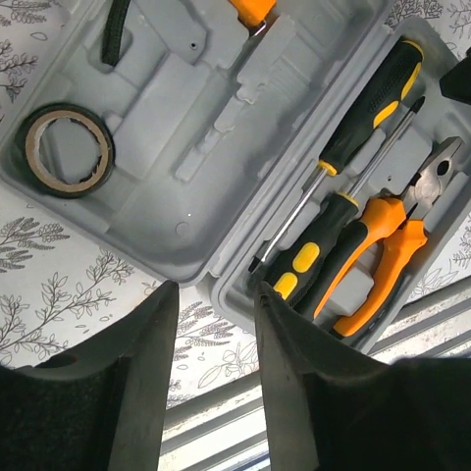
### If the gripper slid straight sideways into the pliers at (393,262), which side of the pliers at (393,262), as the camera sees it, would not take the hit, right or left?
right

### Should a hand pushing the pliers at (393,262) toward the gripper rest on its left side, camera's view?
no

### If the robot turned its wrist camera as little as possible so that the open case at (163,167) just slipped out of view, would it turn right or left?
right

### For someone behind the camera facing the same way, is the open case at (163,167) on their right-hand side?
no

